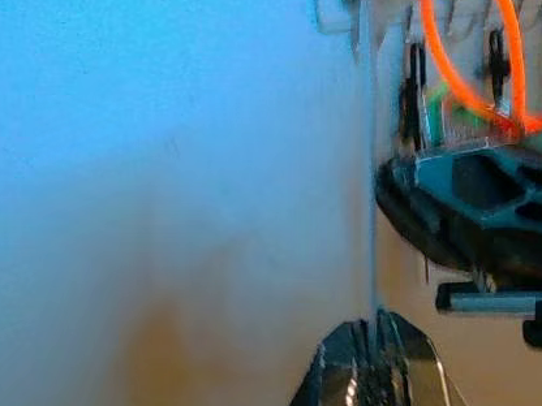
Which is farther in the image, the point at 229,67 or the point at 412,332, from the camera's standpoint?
the point at 229,67

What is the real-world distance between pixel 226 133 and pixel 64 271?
0.098m

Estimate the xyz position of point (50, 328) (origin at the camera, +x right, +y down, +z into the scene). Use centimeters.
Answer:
(-9.3, 5.3, 22.2)

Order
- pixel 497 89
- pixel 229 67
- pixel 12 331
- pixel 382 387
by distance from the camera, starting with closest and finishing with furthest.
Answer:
pixel 382 387 < pixel 12 331 < pixel 229 67 < pixel 497 89

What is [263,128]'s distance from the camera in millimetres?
274

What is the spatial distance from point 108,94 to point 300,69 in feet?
0.342

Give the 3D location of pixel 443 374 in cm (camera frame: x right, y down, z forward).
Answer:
(2.7, 2.7, 8.1)

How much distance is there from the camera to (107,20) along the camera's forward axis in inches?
8.61

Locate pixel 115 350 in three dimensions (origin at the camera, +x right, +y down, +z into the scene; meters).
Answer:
(-0.071, 0.068, 0.239)

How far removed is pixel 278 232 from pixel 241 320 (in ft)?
0.168

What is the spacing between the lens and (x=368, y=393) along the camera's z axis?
0.078 meters

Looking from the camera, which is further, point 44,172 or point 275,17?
point 275,17

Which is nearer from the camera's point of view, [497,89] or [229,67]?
[229,67]

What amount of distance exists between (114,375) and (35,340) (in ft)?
0.132

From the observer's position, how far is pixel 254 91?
26.8 cm

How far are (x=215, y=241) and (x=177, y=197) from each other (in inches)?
1.22

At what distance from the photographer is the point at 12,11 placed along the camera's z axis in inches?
7.82

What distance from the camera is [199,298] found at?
26.3 cm

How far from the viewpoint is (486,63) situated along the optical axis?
0.374 metres

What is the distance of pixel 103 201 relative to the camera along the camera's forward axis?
22.9 centimetres

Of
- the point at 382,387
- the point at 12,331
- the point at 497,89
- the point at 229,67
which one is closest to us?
the point at 382,387

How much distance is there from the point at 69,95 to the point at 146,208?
0.057 meters

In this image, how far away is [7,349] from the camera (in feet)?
0.696
